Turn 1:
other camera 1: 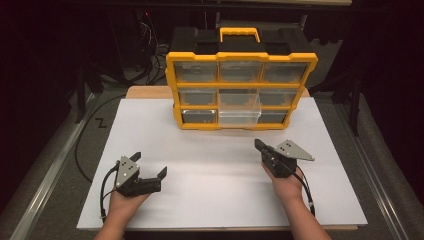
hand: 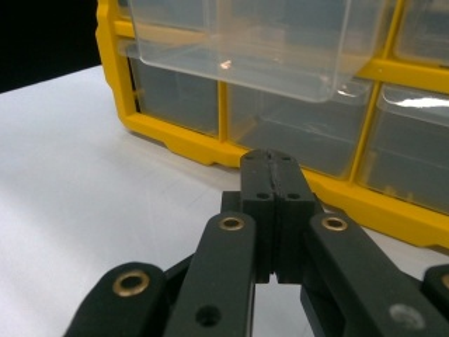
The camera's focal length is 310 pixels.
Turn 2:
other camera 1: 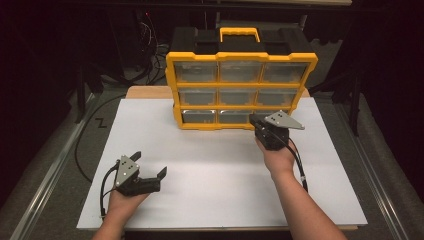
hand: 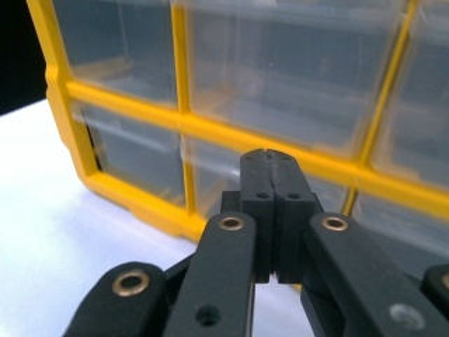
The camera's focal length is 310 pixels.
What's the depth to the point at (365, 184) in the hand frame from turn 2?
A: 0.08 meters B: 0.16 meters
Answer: B: 0.16 meters
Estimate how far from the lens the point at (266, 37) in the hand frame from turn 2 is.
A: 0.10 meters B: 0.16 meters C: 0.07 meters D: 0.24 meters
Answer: B: 0.16 meters
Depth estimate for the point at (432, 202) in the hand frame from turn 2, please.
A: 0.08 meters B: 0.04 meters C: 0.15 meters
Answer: C: 0.15 meters
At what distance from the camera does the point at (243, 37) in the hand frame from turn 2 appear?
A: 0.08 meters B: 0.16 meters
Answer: B: 0.16 meters
